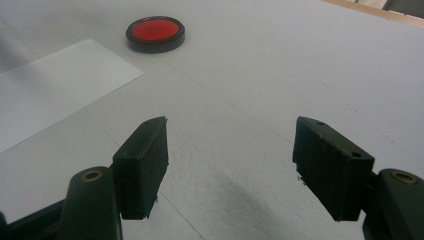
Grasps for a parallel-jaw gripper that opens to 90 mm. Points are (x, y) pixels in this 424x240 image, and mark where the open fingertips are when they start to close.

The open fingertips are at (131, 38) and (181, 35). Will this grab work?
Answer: No

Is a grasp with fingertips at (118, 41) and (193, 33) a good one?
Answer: Yes

